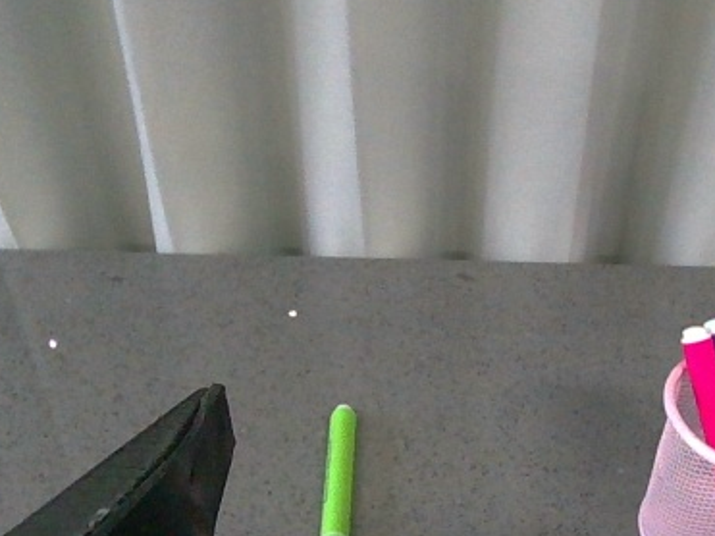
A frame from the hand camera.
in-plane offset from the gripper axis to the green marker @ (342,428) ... Left: 8 cm; down: 25 cm
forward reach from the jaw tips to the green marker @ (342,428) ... 28 cm
